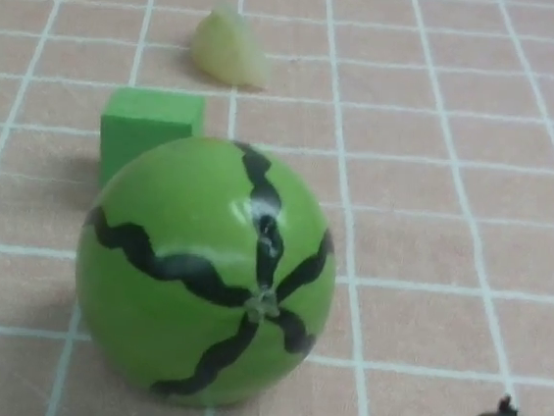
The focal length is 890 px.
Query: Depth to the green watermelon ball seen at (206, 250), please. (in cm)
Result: 23 cm
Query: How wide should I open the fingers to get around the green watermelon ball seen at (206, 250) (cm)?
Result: 7 cm
